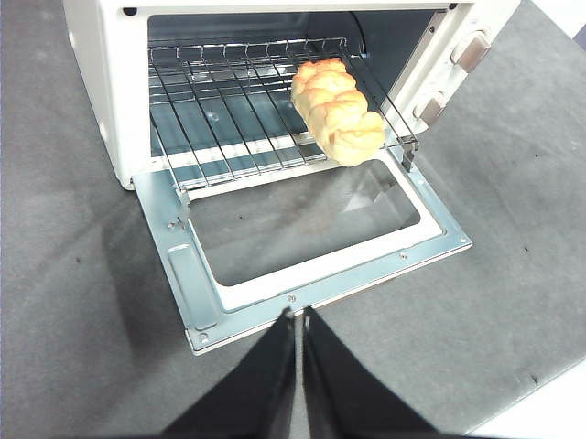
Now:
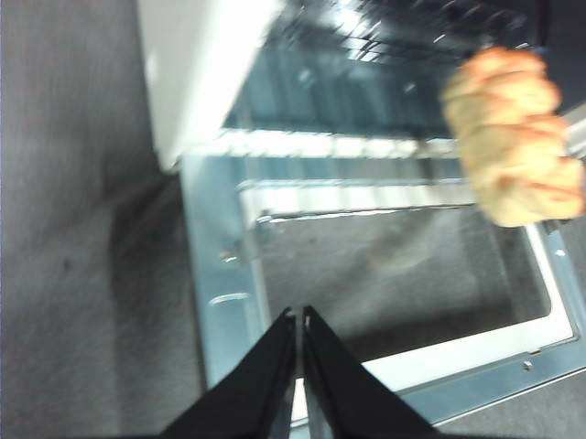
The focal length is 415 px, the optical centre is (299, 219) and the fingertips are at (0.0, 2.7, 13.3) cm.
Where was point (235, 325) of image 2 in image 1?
[187, 264]
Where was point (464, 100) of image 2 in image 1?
[299, 97]
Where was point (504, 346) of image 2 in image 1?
[382, 246]
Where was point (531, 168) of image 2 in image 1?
[345, 124]
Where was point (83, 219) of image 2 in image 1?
[84, 234]
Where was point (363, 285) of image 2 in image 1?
[283, 237]
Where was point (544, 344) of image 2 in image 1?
[418, 241]
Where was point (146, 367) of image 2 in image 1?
[140, 309]
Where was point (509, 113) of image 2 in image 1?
[324, 96]
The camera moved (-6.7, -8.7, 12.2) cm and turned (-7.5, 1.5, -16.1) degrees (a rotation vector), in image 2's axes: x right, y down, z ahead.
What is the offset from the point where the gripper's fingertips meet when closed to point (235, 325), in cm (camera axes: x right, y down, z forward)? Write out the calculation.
In image 1: (187, 264)
Lens distortion: small
Corrected for the turn = (187, 264) rotated by (7.5, -1.5, 16.1) degrees = (175, 176)
Disparity in y = 176 - 325 = -149 px
Pixels from centre = 176 - 219 = -43 px
Depth = (focal length * move down - pixels from centre * move ahead) / disparity = (415 * (-8.7) - (-43) * 12.2) / (-149) = (-3610.5 - (-524.6)) / (-149) = -3085.9 / (-149) = 20.7 cm
Right of the camera = (x - centre x) * depth / focal length = (235 - 299) * 20.7 / 415 = -3.2 cm
Down from the camera = (y - centre y) * depth / focal length = (325 - 219) * 20.7 / 415 = 5.3 cm
Offset = (right, down, depth) - fingertips = (-3.2, 5.3, 20.7) - (0.0, 2.7, 13.3) = (-3.2, 2.6, 7.4) cm
Between the fingers? no
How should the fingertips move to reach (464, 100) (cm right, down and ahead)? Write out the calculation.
In image 1: (299, 97)
Lens distortion: small
Corrected for the turn = (299, 97) rotated by (7.5, -1.5, 16.1) degrees = (331, 40)
Disparity in x = 331 - 464 = -133 px
Pixels from centre = 331 - 299 = 32 px
Depth = (focal length * move right - pixels from centre * move ahead) / disparity = (415 * (-6.7) - 32 * 12.2) / (-133) = (-2780.5 - 390.4) / (-133) = -3170.9 / (-133) = 23.8 cm
Right of the camera = (x - centre x) * depth / focal length = (464 - 299) * 23.8 / 415 = 9.5 cm
Down from the camera = (y - centre y) * depth / focal length = (100 - 219) * 23.8 / 415 = -6.8 cm
Offset = (right, down, depth) - fingertips = (9.5, -6.8, 23.8) - (0.0, 2.7, 13.3) = (9.5, -9.5, 10.5) cm
Between the fingers? no
